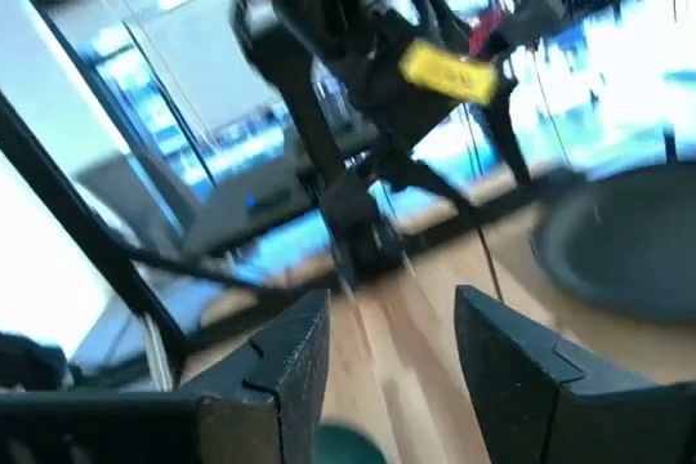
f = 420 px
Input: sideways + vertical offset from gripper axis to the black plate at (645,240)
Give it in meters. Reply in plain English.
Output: To line the gripper up with the black plate at (645,240) in its own frame, it should move 0.212 m right and 0.061 m down.
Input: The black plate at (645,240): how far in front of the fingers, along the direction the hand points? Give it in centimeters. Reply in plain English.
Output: The approach depth from the fingertips to the black plate at (645,240) is about 19.9 cm.
